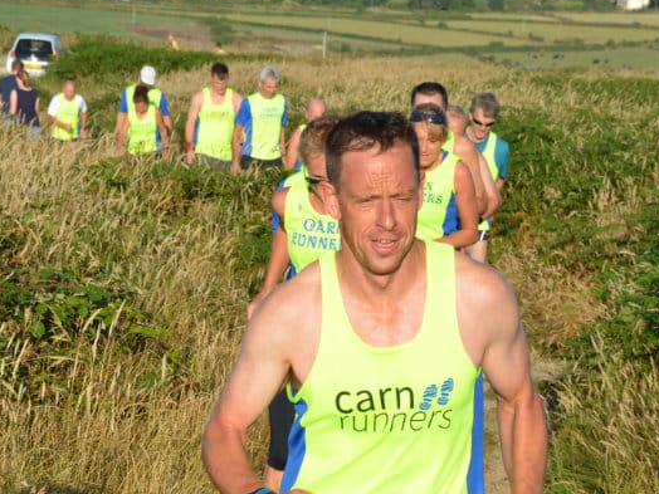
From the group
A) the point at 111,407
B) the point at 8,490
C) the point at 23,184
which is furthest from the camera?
the point at 23,184

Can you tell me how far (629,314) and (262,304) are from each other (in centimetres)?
494

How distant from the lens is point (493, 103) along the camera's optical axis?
31.1 feet

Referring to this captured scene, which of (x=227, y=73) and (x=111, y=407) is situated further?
(x=227, y=73)

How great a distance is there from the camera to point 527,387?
10.3 ft

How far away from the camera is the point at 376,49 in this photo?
64343mm

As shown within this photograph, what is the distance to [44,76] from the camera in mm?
30957

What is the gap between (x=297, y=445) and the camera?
123 inches

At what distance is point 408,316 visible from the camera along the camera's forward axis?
9.57 ft

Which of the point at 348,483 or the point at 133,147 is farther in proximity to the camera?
the point at 133,147

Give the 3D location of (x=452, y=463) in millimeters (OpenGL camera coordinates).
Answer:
(343, -605, -3087)

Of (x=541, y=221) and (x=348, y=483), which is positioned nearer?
(x=348, y=483)

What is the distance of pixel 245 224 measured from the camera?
10481mm

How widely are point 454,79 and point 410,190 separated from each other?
1137 inches

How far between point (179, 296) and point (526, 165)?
6.61m

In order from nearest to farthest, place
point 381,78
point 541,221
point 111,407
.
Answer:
1. point 111,407
2. point 541,221
3. point 381,78

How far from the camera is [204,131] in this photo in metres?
12.5

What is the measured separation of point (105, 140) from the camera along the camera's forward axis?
43.5 ft

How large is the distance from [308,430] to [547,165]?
10589mm

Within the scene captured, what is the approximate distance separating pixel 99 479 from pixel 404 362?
294 centimetres

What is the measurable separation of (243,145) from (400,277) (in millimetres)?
9422

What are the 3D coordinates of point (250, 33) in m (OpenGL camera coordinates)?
(-4.88, 13.27, -67.88)

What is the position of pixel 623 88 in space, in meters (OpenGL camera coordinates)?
(7.78, 4.20, -29.27)
